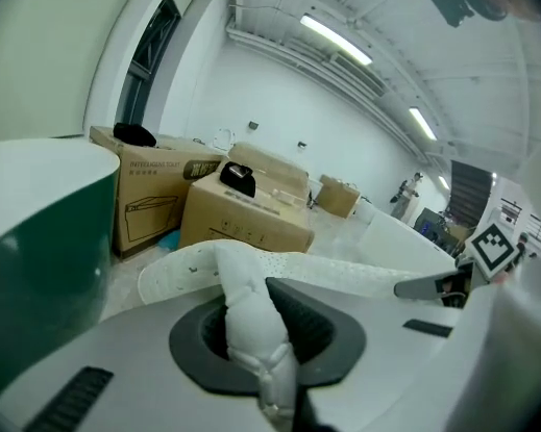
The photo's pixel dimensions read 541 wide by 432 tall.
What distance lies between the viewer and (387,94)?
2.295 m

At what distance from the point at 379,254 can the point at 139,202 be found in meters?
2.154

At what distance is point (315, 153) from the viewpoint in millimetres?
3364

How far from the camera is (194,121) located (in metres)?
2.327

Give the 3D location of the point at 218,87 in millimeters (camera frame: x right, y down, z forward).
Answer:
(-966, -2417, 2322)

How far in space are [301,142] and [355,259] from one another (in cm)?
262.1

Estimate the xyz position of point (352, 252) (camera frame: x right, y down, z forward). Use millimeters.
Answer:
(1010, 456, 1806)

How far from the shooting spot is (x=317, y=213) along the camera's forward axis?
2.780m

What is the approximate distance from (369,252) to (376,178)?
10.838ft

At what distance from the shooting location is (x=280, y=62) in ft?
7.528

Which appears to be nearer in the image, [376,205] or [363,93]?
[363,93]

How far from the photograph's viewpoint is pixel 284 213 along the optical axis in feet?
2.241

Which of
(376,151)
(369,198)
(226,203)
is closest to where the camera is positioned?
(226,203)

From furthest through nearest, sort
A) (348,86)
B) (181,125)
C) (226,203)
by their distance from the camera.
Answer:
(348,86), (181,125), (226,203)

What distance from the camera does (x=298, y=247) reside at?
65.2 cm

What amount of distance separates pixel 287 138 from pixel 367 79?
2.018m

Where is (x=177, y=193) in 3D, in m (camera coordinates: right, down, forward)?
(-0.480, -0.115, 0.730)

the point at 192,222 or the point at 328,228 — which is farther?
the point at 328,228

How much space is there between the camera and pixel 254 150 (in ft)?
3.120

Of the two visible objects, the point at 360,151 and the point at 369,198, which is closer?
the point at 360,151

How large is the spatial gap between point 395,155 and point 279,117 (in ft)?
12.014

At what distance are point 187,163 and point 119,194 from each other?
13.55 inches

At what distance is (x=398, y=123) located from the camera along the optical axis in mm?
3066
